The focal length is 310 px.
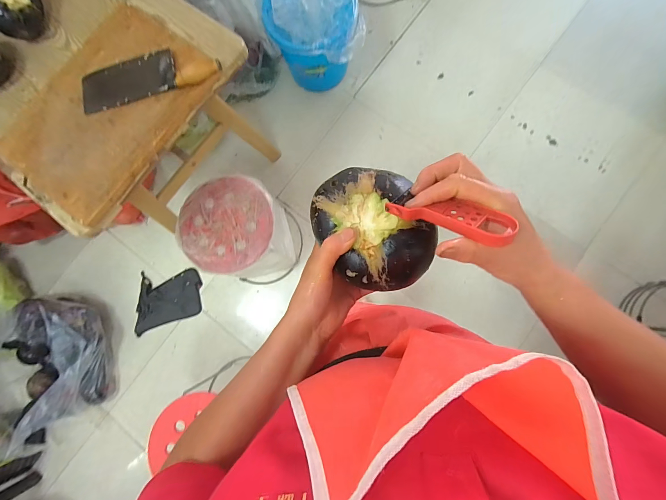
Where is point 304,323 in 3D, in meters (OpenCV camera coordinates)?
(-0.029, 0.075, 0.317)

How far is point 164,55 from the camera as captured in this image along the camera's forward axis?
2.338ft

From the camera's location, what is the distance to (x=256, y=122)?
1.516 m

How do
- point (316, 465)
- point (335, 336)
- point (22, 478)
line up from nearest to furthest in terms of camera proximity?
1. point (316, 465)
2. point (335, 336)
3. point (22, 478)

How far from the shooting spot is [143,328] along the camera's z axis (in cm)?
134.9

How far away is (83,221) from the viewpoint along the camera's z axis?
685 mm

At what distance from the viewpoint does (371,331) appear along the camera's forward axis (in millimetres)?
351

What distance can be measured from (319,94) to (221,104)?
2.054ft

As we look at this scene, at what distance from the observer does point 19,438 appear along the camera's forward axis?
111.9 centimetres

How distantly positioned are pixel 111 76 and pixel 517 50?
1.583m

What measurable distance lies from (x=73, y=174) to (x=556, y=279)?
2.954 feet

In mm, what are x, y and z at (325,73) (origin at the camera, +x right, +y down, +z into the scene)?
(-33, -760, 1343)

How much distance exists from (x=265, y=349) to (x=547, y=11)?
6.300ft

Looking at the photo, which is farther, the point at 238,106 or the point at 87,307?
the point at 238,106

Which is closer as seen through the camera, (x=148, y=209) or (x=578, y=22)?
(x=148, y=209)

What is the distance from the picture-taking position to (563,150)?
1.335 metres

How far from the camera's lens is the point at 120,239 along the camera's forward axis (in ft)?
4.654

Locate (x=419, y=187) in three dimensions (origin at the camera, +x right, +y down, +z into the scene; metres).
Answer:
(0.078, -0.056, 0.282)

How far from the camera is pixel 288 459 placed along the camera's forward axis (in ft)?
0.663

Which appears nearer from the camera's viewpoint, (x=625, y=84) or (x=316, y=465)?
(x=316, y=465)

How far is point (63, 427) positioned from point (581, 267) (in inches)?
91.01

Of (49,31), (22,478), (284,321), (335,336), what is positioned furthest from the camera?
(22,478)

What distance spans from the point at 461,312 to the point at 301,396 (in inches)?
45.95
